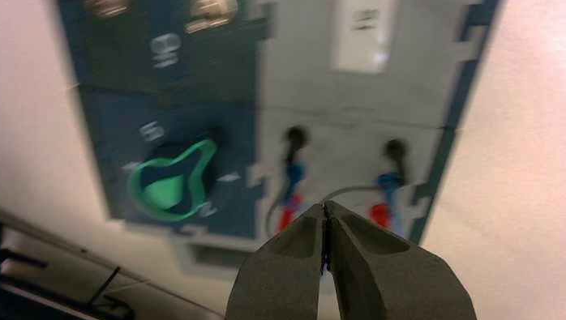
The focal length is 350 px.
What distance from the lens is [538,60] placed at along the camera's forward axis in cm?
23.4

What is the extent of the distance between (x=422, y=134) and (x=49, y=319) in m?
0.471

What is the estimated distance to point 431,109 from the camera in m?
0.179

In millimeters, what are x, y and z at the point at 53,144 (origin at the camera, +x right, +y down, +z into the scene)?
(-219, -15, 340)

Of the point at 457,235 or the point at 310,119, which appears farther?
the point at 457,235

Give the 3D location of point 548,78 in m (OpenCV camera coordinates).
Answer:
(0.194, -0.059, 0.239)

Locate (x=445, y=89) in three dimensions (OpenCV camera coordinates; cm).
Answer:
(8.4, -3.6, 17.2)

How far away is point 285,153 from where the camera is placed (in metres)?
0.207

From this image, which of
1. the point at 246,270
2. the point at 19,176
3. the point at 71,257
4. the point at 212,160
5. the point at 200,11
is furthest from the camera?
the point at 71,257

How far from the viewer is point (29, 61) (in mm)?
298

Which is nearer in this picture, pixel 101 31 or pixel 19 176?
pixel 101 31

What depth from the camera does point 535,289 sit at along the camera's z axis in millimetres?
342

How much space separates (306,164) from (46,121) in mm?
263

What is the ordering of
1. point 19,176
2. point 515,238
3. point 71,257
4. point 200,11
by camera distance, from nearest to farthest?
point 200,11, point 515,238, point 19,176, point 71,257

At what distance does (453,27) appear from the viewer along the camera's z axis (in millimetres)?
158

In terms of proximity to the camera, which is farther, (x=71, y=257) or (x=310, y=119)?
(x=71, y=257)

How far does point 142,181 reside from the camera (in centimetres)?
20.5

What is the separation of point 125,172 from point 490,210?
303 mm

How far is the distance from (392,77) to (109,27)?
5.92 inches

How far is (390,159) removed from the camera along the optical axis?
0.642 feet

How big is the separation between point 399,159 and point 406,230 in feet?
0.187

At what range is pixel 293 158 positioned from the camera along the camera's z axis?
0.675ft

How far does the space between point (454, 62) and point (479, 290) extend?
0.960 ft
